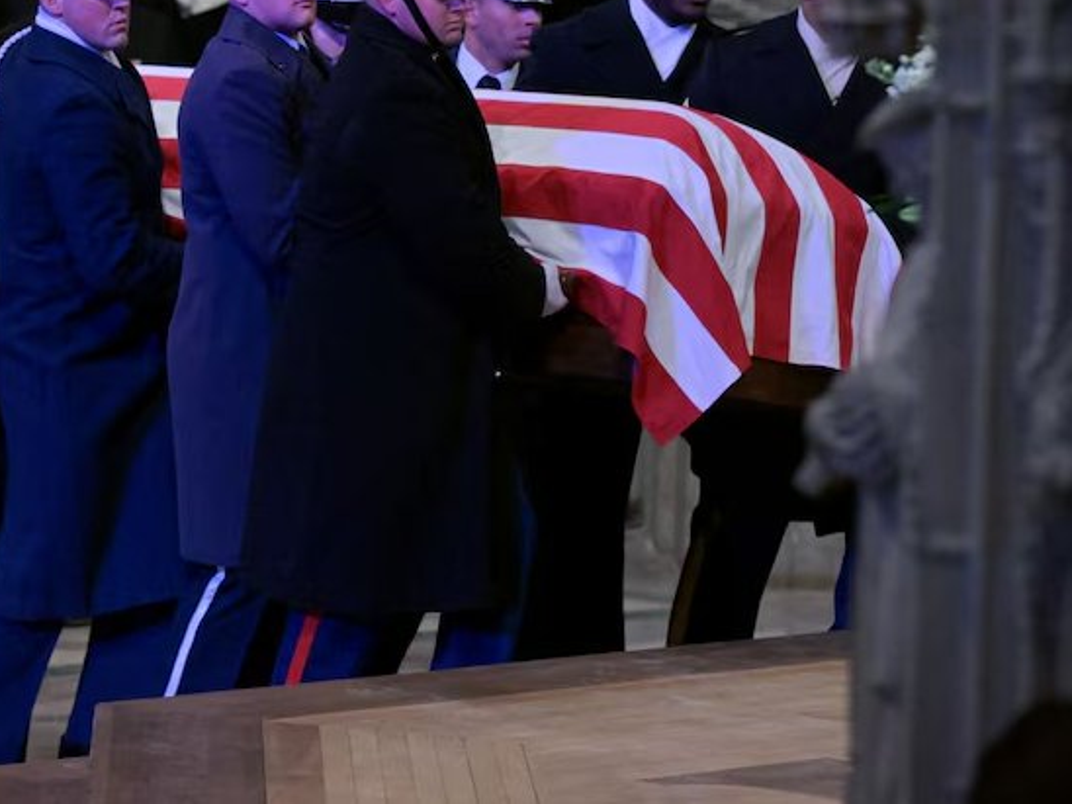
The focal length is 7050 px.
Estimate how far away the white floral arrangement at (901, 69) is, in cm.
1438.3
